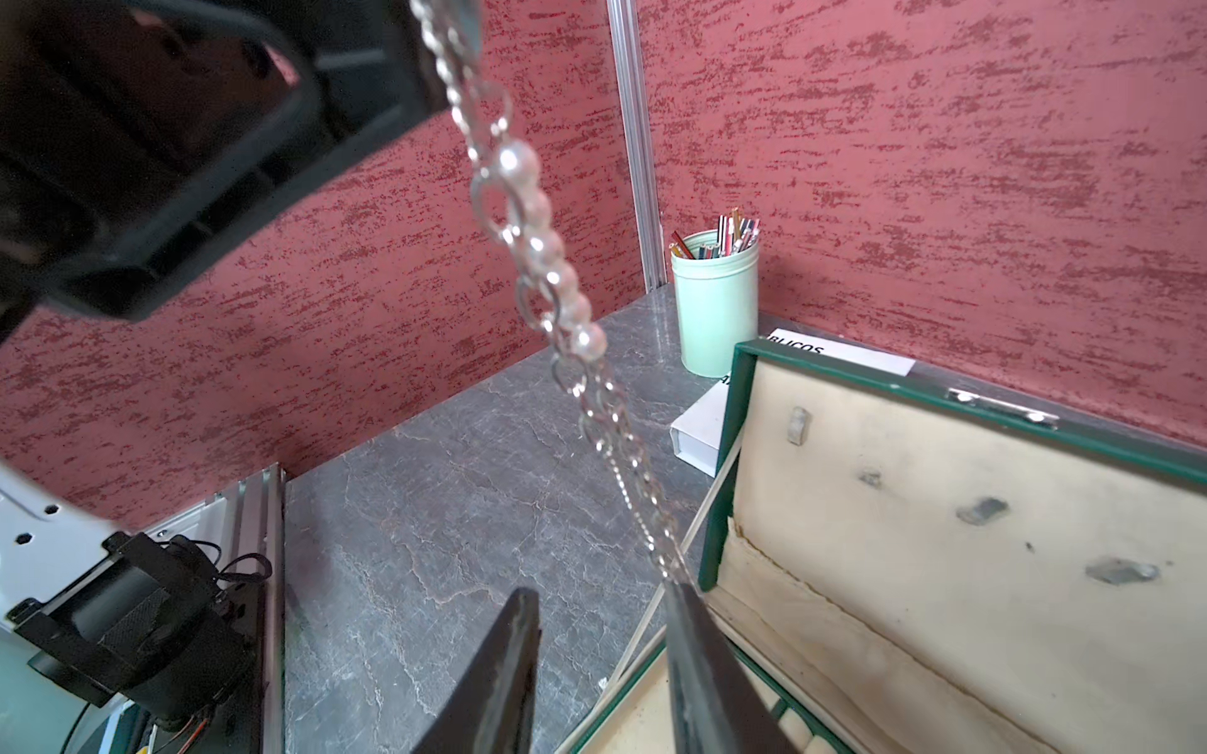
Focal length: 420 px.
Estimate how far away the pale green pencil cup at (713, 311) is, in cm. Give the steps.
Actual span: about 9.7 cm
Opposite edges: (678, 316), (757, 307)
Span in the image = sqrt((757 - 678)^2 + (316 - 307)^2) = 80 px
Depth = focal length * actual span / span in the image = 420 * 9.7 / 80 = 50.9 cm
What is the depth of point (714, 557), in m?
0.287
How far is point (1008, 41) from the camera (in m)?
0.369
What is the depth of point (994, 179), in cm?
41.4
